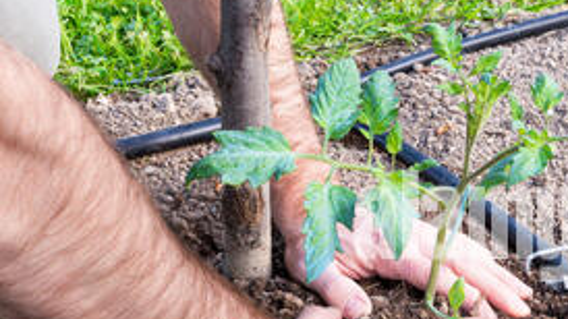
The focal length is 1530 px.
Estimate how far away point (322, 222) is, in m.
0.965
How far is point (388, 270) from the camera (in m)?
1.239
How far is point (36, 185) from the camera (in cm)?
91.5
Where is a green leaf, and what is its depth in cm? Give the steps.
Location: (245, 158)
Opposite edges: (189, 170), (291, 150)
Size in pixels = √((291 - 189)² + (170 - 150)²) = 104 px
Physical size ≈ 6.6 cm
Depth = focal length · physical size / size in pixels = 1530 · 6.6 / 104 = 97.1 cm
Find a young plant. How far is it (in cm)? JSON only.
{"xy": [405, 183], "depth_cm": 98.9}
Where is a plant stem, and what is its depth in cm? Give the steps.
Location: (442, 247)
Opposite edges: (428, 307), (461, 183)
Size in pixels = √((461 - 428)² + (307 - 183)²) = 128 px
Physical size ≈ 9.3 cm
Depth = focal length · physical size / size in pixels = 1530 · 9.3 / 128 = 111.2 cm
